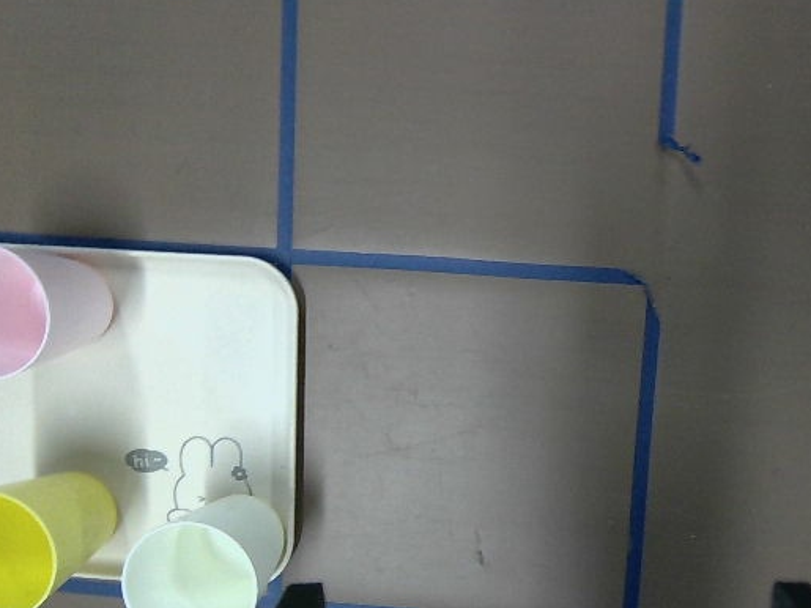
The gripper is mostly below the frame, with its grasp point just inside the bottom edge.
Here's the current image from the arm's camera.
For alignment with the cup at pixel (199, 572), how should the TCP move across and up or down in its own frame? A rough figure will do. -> left 21 centimetres, down 13 centimetres
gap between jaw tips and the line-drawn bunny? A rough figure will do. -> about 39 centimetres
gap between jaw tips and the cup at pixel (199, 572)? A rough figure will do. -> about 39 centimetres
